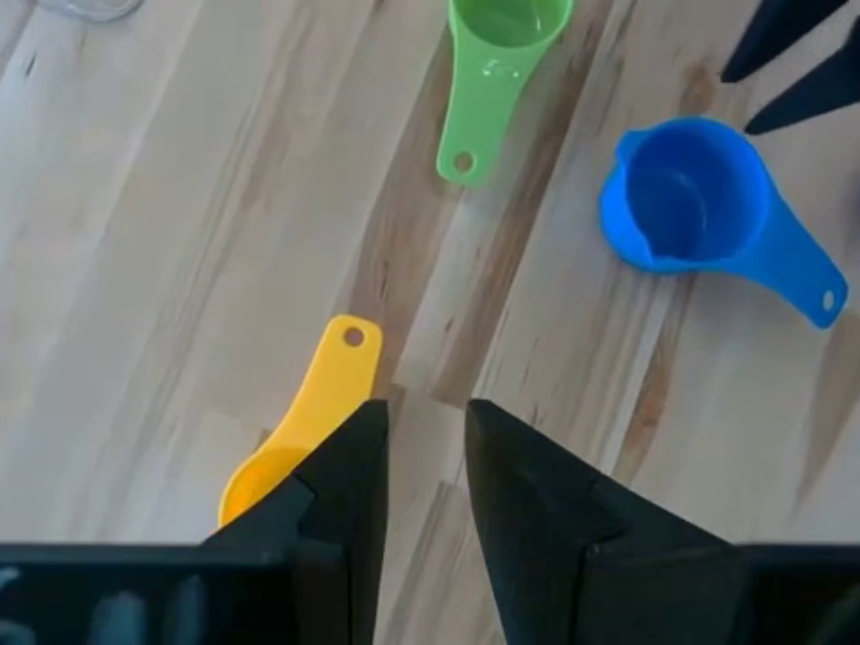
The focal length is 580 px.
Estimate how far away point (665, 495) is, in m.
0.32
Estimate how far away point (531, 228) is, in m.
0.33
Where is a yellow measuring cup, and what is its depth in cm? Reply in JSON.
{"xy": [334, 391], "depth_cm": 28.3}
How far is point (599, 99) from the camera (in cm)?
33.7
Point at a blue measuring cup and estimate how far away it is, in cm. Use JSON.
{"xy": [696, 215], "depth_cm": 32.6}
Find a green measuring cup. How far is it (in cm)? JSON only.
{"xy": [506, 29], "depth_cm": 33.5}
